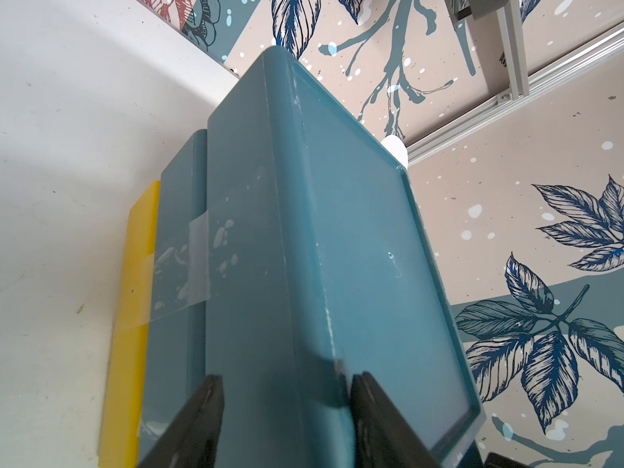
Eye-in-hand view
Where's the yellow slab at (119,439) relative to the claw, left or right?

left

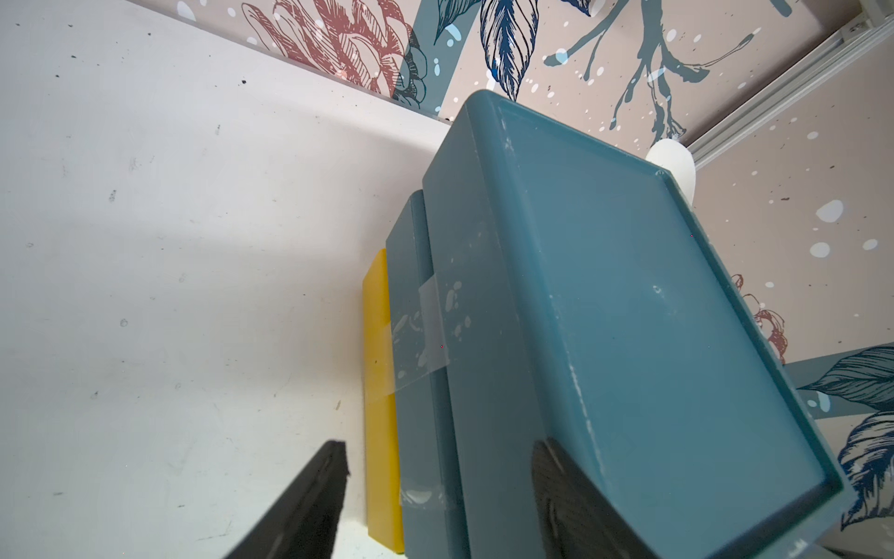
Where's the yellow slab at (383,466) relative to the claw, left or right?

left

